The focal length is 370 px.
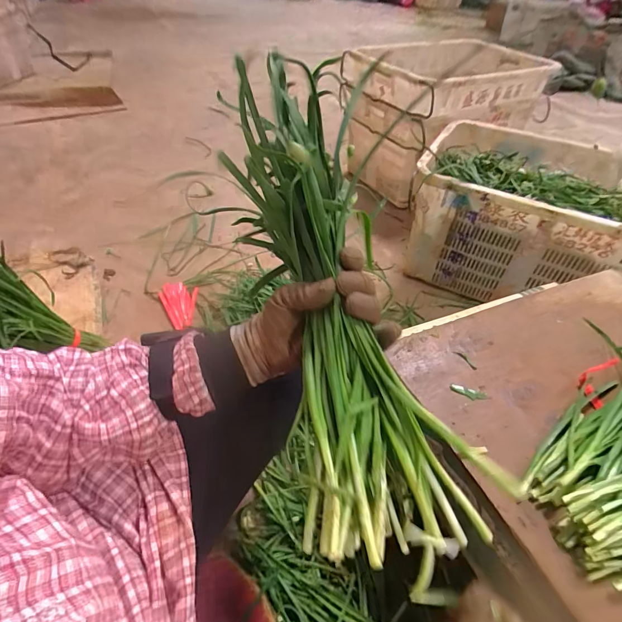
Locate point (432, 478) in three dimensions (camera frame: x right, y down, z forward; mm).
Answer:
(85, 118, 261)

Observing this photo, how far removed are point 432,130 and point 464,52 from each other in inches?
30.63

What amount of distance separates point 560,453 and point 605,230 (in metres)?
0.647

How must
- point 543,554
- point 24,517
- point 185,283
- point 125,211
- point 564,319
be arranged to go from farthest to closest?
point 125,211, point 185,283, point 564,319, point 543,554, point 24,517

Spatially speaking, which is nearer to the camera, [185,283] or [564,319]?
[564,319]

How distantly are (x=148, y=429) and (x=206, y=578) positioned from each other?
25.6 cm

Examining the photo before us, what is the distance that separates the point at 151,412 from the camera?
0.327 meters

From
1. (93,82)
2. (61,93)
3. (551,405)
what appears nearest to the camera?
(551,405)

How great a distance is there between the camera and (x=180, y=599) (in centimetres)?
29.3

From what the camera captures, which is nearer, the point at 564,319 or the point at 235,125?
the point at 564,319

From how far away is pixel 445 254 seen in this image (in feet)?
3.449

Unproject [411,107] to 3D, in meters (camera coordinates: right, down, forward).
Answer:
(0.338, -0.683, 1.246)

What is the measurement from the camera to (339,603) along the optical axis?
0.528 meters

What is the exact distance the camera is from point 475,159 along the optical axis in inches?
41.05

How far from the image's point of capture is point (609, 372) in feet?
1.503

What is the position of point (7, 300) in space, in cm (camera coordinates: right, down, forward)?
(-57.1, -2.0, 69.9)

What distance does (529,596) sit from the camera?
16.02 inches

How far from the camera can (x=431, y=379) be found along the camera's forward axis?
0.469 m

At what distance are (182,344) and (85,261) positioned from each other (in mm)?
971

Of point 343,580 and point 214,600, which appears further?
point 343,580

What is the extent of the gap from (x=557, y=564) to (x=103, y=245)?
1328 millimetres

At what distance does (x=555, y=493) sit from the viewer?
0.354 meters

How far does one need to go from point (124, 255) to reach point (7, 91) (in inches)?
61.35
